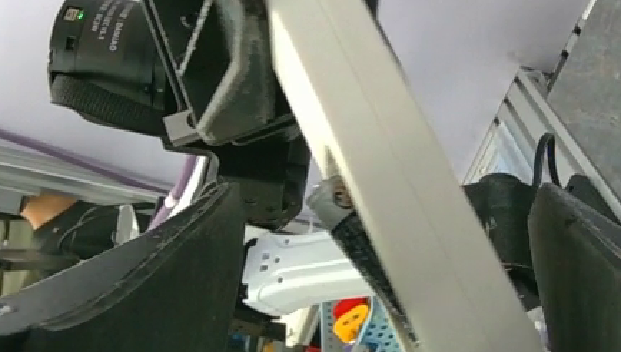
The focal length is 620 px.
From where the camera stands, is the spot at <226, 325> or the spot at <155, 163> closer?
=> Going with the spot at <226, 325>.
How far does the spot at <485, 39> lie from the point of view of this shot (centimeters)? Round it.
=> Approximately 70 cm.
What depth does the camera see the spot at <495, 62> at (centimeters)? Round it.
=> It's roughly 72 cm from the lens.
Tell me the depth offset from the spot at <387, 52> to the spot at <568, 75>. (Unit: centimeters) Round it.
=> Looks like 48 cm.
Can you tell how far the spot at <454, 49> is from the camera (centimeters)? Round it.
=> Its depth is about 71 cm.
